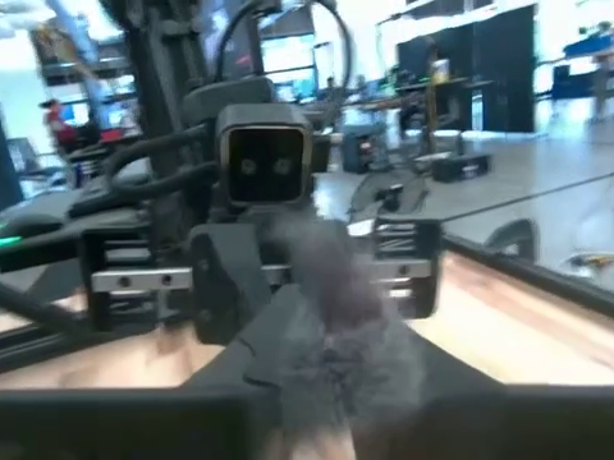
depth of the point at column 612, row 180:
3.39m.
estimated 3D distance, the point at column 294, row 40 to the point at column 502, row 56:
2.33m.
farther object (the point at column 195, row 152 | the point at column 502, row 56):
The point at column 502, row 56.
